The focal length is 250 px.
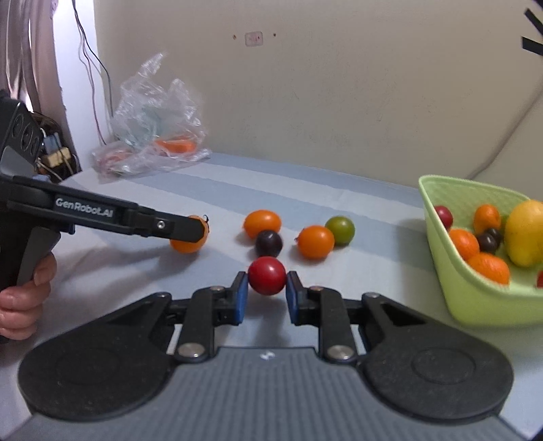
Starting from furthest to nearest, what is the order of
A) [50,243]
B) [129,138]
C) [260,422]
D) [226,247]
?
[129,138]
[226,247]
[50,243]
[260,422]

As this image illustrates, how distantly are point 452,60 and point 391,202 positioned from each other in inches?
8.58

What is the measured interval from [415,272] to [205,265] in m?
0.182

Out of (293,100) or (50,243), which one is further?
(293,100)

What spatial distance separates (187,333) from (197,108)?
0.464m

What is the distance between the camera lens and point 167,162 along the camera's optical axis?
42.5 centimetres

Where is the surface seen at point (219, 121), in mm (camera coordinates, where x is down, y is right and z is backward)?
(-187, -90, -456)

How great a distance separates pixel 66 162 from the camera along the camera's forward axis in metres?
0.556

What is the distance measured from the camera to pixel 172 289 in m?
0.192

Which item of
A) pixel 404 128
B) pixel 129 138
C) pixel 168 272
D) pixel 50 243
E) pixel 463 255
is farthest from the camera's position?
pixel 129 138

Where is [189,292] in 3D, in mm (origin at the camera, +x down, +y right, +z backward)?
(59, -61, -187)

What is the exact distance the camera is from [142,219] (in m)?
0.138

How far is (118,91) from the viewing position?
0.568m

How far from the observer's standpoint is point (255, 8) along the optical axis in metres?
0.301

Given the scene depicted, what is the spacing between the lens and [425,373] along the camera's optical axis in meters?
0.041

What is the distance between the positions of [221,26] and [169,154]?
25.9 cm

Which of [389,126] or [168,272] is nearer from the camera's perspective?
[168,272]

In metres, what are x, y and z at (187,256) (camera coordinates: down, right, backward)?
(0.035, -0.073, -0.225)

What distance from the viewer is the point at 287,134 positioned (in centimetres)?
40.4

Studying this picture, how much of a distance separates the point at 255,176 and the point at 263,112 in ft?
0.395

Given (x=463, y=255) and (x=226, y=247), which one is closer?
(x=463, y=255)

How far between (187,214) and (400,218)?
0.810 feet

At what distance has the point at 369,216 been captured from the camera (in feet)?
0.863
